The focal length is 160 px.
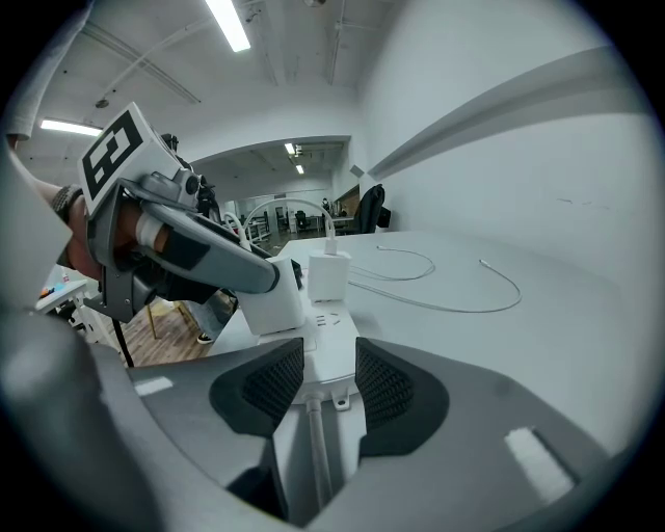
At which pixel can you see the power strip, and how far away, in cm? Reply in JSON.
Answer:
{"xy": [324, 348], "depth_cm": 11.8}

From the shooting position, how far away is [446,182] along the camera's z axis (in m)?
0.980

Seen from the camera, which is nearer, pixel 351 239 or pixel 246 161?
pixel 351 239

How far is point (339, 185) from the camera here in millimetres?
4896

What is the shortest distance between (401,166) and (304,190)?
403.0 centimetres

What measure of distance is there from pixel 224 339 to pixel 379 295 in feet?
0.752

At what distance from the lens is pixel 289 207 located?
17.023 feet

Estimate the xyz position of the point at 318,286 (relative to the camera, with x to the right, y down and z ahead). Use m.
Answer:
(-0.017, 0.026, 0.171)

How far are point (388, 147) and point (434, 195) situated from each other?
2.804 feet

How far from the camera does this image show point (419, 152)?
3.965 feet

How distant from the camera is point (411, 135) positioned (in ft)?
3.356

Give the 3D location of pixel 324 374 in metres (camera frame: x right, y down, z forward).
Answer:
(-0.006, 0.077, 0.094)

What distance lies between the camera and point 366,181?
2538 mm

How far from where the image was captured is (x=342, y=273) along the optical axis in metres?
0.168

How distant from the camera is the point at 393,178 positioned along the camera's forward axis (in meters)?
1.834

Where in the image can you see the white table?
[540, 313]

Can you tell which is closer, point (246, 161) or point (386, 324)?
point (386, 324)

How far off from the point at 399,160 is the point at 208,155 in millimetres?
3127

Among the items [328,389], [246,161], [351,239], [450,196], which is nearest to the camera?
[328,389]
